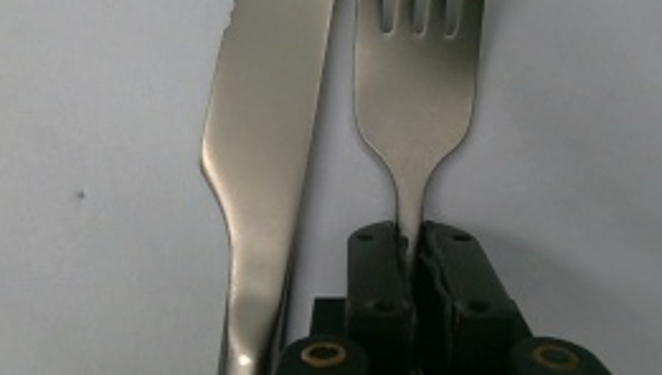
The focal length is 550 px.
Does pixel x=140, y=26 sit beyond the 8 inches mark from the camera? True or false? False
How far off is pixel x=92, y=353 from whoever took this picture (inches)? 4.4 inches
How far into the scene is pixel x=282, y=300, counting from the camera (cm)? 10.7 centimeters
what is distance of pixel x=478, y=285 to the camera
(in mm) 75 millimeters
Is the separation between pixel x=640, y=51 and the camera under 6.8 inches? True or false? True
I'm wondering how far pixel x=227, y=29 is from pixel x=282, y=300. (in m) 0.054 meters
